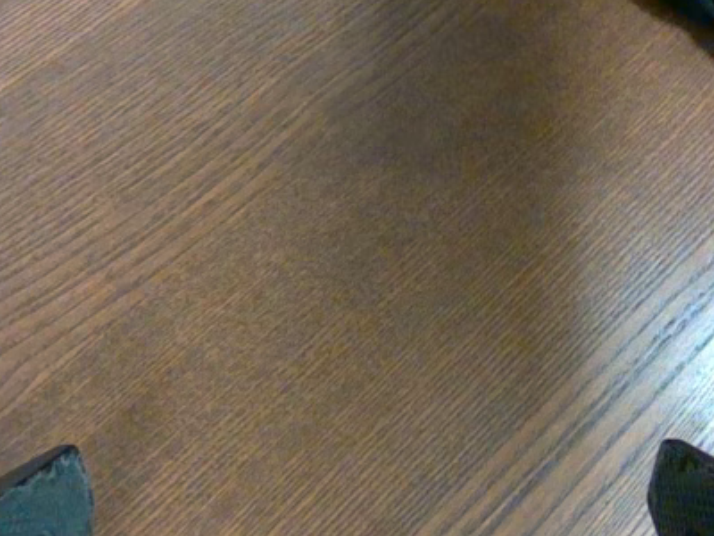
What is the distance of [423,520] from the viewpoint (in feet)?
0.650

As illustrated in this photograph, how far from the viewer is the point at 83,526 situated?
0.094m

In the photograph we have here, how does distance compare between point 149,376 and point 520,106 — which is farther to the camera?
point 520,106

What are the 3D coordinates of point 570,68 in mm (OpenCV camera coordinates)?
(95, -89, 255)

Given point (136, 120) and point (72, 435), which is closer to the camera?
point (72, 435)

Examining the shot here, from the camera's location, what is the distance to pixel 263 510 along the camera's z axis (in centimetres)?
19.7

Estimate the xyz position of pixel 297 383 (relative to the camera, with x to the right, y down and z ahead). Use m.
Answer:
(-0.021, 0.042, 0.210)

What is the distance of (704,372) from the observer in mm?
217

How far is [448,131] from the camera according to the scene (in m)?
0.243

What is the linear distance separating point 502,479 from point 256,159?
15.3 cm

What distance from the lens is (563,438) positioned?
20.8cm

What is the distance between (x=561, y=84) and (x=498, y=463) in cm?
16.3

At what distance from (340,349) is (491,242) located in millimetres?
74

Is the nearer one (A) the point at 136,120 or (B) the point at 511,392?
(B) the point at 511,392

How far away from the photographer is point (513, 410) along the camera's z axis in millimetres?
210

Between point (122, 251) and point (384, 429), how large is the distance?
11.9cm

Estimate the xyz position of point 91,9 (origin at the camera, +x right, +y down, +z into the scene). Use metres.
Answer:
(-0.115, -0.112, 0.254)

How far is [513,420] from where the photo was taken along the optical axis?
209 mm

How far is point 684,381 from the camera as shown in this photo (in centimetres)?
21.6

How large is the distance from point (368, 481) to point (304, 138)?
0.135 m

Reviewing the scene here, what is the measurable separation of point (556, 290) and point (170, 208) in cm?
15.4
